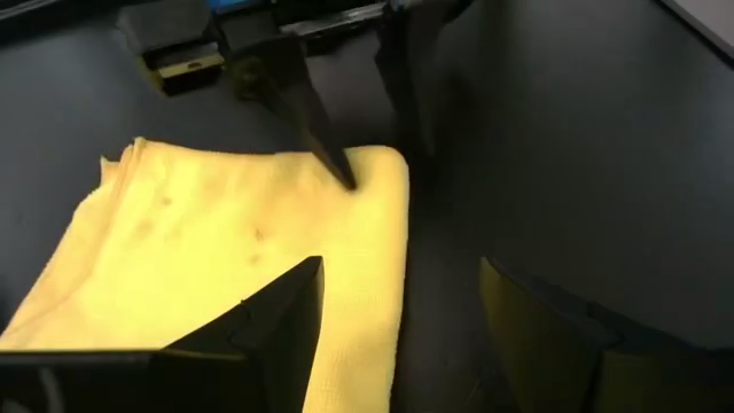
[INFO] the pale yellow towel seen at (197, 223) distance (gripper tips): 0.152 meters
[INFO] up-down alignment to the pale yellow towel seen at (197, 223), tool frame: down 0.025 meters
